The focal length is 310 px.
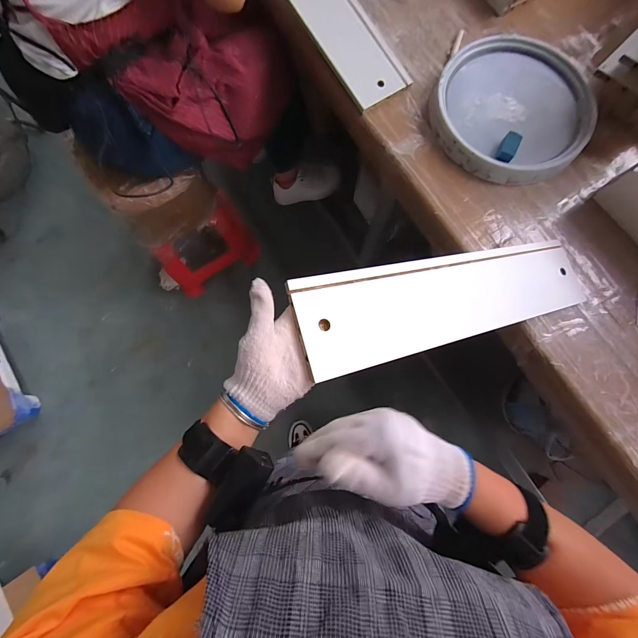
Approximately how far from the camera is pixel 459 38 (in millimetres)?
655

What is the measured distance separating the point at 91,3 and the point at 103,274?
108.5 centimetres

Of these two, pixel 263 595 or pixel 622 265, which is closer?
pixel 263 595

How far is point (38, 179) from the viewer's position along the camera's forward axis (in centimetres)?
151.9

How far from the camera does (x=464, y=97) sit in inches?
23.88

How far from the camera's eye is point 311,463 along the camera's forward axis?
267 mm

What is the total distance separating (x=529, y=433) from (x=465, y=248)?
1.050m

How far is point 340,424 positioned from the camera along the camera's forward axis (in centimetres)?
28.4

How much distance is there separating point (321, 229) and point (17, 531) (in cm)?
180.3

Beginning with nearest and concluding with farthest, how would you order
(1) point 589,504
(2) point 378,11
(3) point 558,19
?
(2) point 378,11 → (3) point 558,19 → (1) point 589,504

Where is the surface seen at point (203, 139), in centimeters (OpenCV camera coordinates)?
(-26.8, -41.4, 70.9)

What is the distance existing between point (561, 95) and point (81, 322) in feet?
5.768

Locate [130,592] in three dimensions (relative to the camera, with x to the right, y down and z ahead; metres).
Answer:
(-0.142, 0.207, 0.232)

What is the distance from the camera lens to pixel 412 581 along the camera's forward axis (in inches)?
7.83

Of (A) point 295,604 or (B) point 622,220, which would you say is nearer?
(A) point 295,604

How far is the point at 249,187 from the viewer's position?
52.66 inches

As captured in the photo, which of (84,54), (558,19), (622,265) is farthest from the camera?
(558,19)

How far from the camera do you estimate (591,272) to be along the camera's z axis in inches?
22.51

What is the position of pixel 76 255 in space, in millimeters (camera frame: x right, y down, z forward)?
(-1015, -265, 1285)

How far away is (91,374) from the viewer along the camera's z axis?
4.539 ft

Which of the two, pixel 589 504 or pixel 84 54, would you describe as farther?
pixel 589 504

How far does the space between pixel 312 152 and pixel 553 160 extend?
70.6 centimetres

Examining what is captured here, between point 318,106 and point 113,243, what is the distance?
3.289 feet
